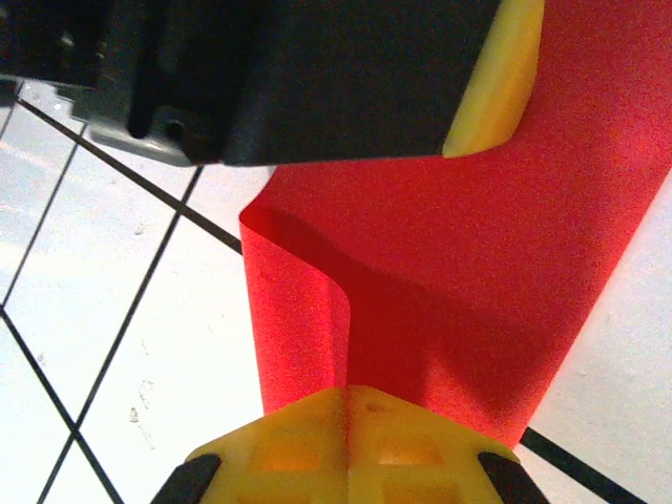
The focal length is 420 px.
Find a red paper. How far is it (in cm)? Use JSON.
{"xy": [437, 282], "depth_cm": 10.0}
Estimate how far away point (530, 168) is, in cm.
9.6
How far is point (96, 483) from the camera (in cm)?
15.2
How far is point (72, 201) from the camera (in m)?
0.202
